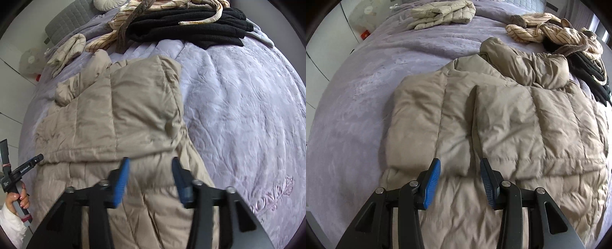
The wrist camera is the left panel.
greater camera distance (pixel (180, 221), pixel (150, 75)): Pixel (150, 75)
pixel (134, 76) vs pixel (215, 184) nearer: Pixel (215, 184)
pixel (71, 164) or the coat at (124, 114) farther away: Pixel (71, 164)
